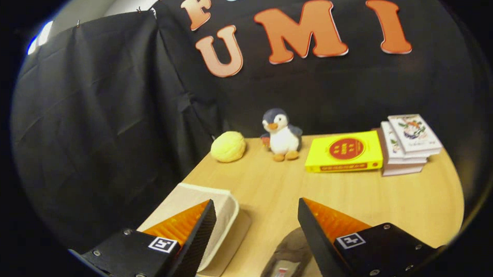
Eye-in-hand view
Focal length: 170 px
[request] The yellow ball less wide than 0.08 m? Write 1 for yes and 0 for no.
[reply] 0
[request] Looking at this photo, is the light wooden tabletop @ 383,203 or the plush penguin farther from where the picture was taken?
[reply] the plush penguin
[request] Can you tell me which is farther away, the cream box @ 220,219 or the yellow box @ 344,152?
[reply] the yellow box
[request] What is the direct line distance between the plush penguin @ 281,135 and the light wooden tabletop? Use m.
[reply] 0.480 m
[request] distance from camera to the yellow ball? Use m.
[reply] 0.759 m
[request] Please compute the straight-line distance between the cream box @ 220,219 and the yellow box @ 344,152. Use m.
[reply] 0.459 m
